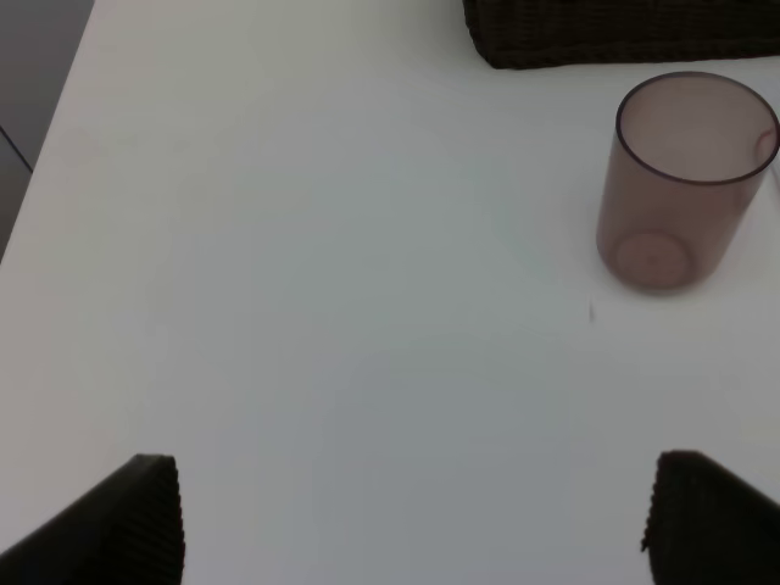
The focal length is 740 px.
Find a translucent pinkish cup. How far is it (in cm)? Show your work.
Position in the image: (695, 145)
Edges: (620, 279), (725, 78)
Span in pixels = sqrt((725 - 620)**2 + (279 - 78)**2) = 227 px
Real span ~ 10.7 cm
Distance from the camera = focal length * real span / span in pixels = 740 * 10.7 / 227 = 34.9 cm
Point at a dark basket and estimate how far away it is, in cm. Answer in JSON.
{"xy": [516, 33], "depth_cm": 46.8}
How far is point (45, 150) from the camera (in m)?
0.483
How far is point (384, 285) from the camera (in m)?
0.408
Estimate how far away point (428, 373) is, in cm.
37.8
